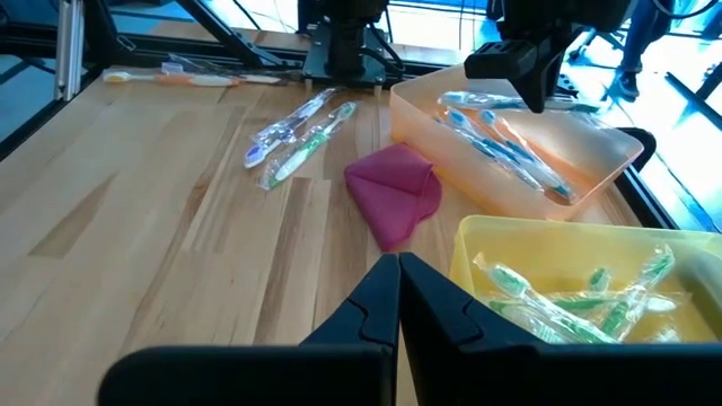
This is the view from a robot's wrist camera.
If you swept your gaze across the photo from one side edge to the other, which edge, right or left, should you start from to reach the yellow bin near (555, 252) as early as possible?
Right.

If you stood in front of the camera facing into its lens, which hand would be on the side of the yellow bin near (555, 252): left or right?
Left.

